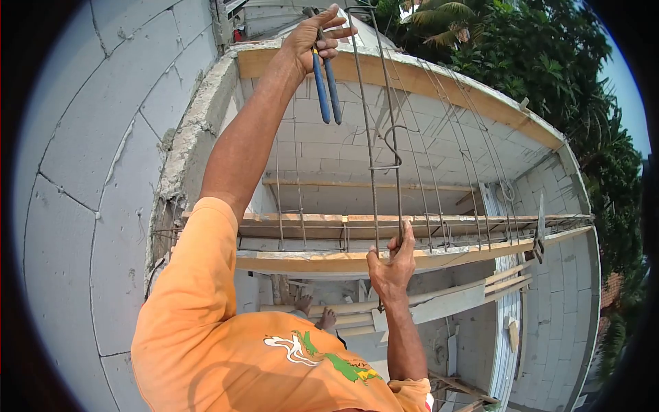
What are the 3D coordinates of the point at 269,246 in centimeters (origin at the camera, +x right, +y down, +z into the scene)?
(-19.6, 11.7, 59.2)

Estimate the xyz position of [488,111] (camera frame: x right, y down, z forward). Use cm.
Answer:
(103.4, -64.6, 104.1)

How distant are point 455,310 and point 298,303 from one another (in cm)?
125.2

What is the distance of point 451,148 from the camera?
1.555m

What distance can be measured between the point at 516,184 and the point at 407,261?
2730mm

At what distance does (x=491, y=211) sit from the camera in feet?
6.138

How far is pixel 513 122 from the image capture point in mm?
1087

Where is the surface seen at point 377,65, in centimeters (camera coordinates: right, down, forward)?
(20.3, -70.2, 86.3)

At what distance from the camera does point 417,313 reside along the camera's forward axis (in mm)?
1309

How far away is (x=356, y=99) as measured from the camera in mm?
1138

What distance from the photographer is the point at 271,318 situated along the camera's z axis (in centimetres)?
34.9

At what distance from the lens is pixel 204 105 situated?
1.970ft

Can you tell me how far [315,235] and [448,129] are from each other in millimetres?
1331

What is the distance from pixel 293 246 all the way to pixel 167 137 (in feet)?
1.791

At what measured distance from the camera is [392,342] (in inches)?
13.09

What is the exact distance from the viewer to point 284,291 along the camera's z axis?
133.2 cm
